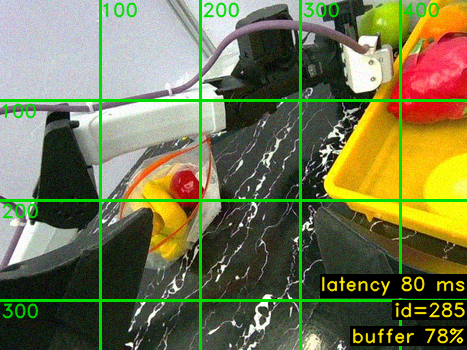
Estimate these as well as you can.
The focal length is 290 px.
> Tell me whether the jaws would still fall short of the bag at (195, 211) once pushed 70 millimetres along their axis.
yep
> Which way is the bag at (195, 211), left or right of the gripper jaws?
left
